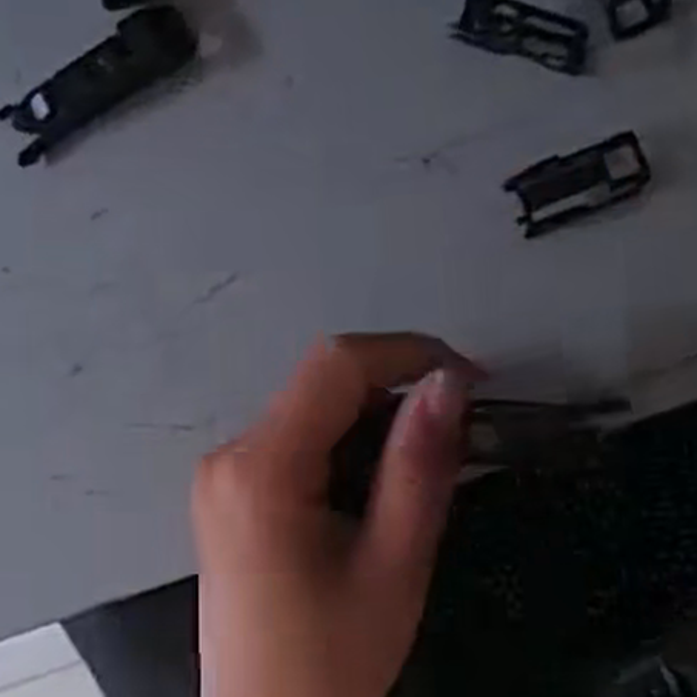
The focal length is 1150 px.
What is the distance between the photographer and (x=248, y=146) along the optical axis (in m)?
0.36

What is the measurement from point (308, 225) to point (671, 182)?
0.11 m

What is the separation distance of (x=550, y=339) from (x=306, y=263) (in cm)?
7.9

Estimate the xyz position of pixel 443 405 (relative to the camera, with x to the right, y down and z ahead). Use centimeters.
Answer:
(2.4, 1.4, 29.4)

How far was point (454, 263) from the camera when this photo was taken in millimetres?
362

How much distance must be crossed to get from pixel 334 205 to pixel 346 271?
2.1 cm

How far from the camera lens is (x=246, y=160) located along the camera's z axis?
0.36 m

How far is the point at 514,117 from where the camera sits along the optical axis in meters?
0.36

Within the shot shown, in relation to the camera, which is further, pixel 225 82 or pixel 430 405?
pixel 225 82

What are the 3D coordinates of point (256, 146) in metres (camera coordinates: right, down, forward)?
(-0.029, -0.064, 0.364)

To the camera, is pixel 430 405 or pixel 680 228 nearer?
pixel 430 405

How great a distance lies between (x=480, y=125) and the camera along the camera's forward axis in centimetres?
35.9

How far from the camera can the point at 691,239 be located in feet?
1.17

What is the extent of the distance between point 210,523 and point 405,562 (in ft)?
0.17

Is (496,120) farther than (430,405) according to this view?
Yes

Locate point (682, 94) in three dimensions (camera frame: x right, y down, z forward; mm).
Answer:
(100, -76, 353)

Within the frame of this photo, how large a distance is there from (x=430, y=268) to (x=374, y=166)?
0.04 meters

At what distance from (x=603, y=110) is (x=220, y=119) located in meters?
0.12

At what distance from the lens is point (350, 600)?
0.29 metres

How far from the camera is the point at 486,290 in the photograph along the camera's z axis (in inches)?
14.23

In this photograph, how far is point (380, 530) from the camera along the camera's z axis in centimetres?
29.1
